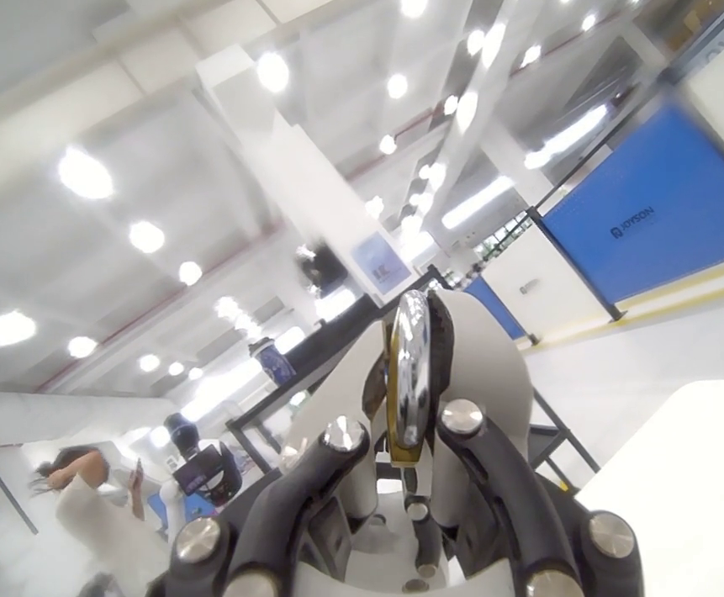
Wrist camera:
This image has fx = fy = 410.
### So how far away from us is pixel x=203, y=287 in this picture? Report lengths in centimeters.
It's 585.8 cm away.

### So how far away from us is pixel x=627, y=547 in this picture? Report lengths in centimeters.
It's 6.1 cm away.

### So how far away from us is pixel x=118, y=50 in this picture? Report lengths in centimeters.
It's 319.9 cm away.

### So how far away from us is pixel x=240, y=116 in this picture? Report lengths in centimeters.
It's 319.4 cm away.

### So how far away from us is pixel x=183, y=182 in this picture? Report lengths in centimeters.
It's 442.8 cm away.

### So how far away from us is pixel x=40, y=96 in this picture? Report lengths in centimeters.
It's 310.8 cm away.

